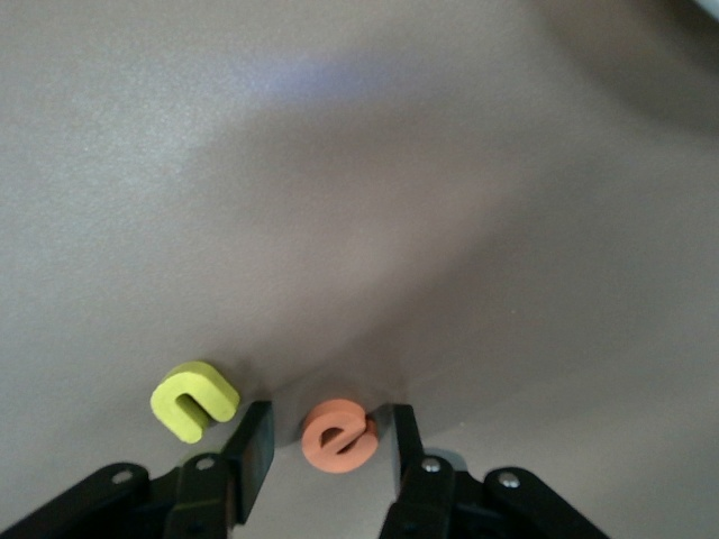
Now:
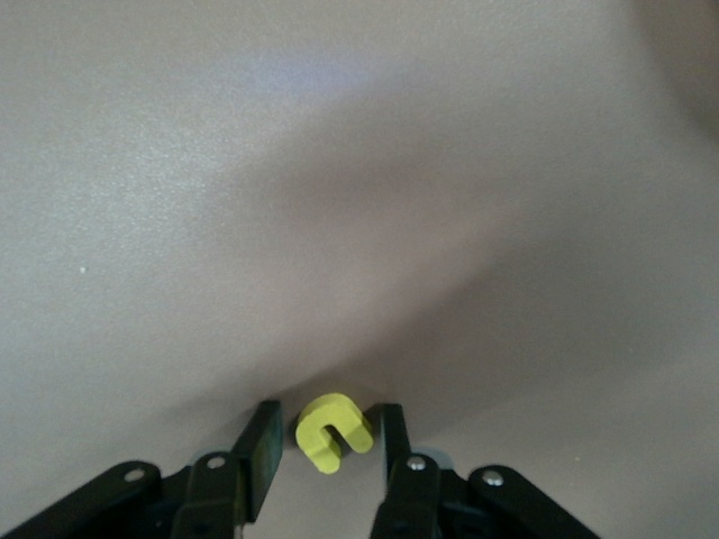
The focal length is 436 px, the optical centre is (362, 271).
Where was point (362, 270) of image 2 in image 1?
[207, 229]
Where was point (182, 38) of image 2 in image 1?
out of view
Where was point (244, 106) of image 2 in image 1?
[49, 44]
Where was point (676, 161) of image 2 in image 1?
[551, 101]
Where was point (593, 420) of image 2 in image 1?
[475, 385]
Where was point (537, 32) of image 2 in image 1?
out of view
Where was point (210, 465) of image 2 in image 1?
on the gripper
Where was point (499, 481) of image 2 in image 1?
on the gripper
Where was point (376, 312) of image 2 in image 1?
[228, 275]
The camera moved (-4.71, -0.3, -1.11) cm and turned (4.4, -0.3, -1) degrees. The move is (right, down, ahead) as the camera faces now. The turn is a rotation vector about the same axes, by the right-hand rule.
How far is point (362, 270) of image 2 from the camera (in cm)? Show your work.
Same point in image 1: (207, 229)
Lens distortion: small
With the camera's turn undone = (207, 229) rotated by (-4.4, 0.3, 1) degrees = (211, 260)
Shift in x = 211 − 362 = -151 px
Pixels from centre = 211 − 362 = -151 px
Depth = (focal length × move right − pixels from centre × move ahead) / shift = (436 × (-4.71) − (-151) × (-1.11)) / (-151) = (-2053.56 − 167.61) / (-151) = -2221.17 / (-151) = 14.7 cm
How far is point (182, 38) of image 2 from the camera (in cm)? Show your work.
Same point in image 1: out of view, so can't triangulate
Depth ≈ 12.8 cm
